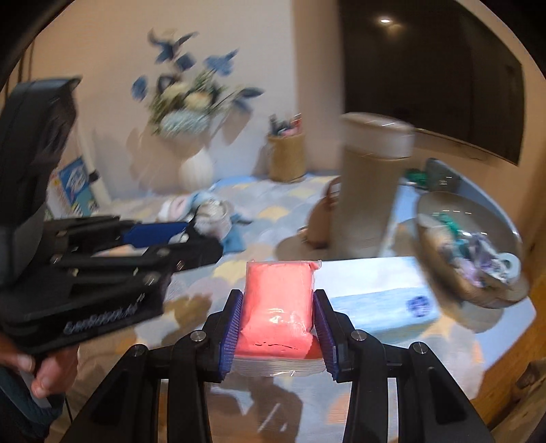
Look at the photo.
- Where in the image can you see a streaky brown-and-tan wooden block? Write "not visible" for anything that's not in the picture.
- not visible
